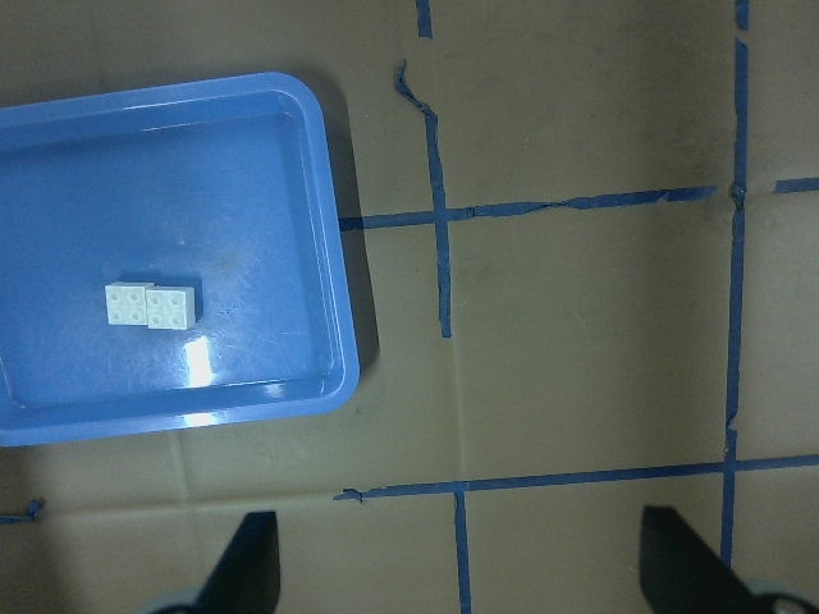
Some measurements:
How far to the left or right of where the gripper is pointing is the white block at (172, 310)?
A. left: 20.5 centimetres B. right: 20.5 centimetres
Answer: A
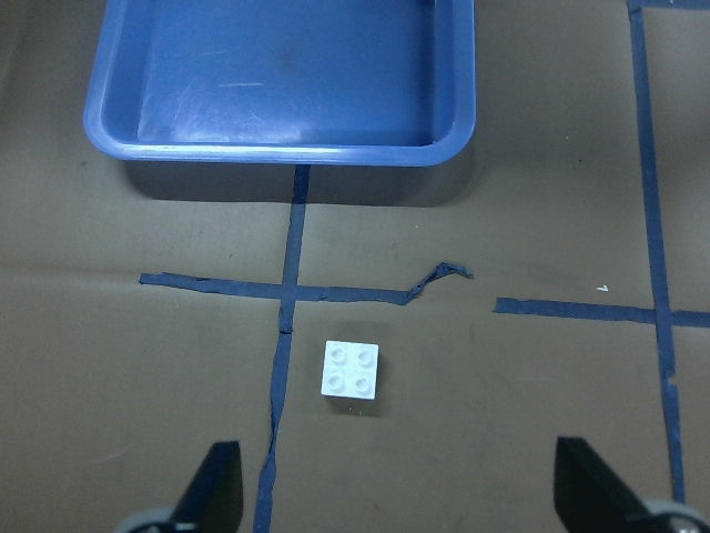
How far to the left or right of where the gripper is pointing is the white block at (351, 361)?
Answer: left: 1.6 centimetres
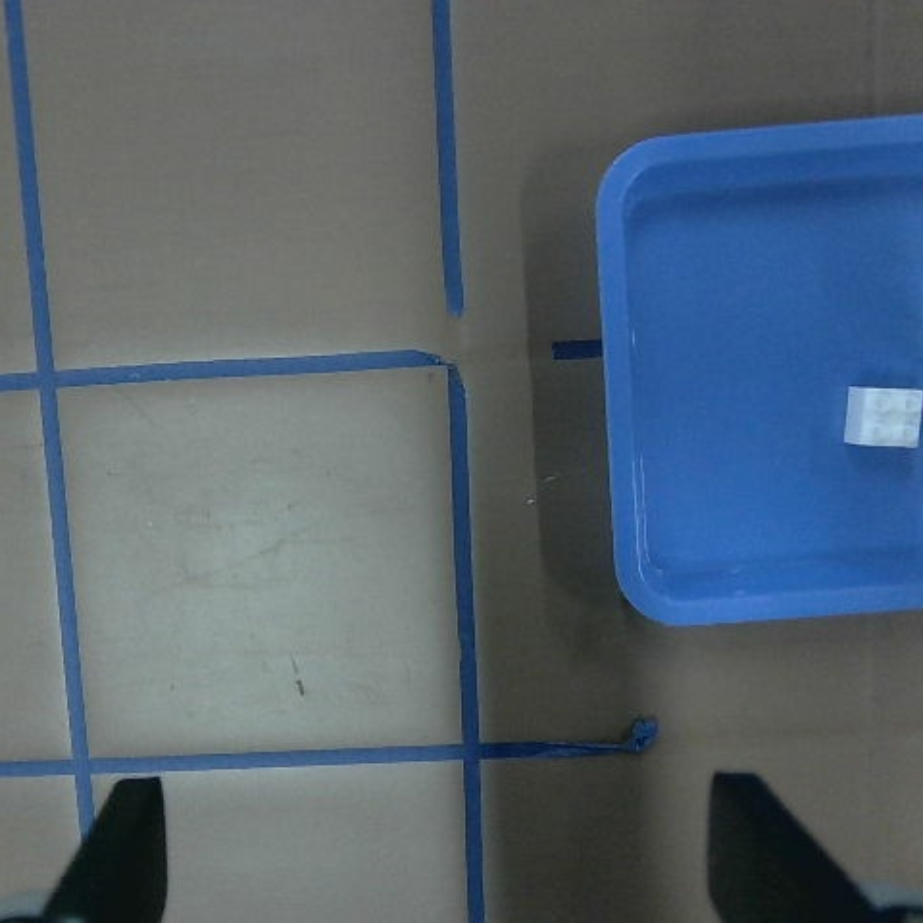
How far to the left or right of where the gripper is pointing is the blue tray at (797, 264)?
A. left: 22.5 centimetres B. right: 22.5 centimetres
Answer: B
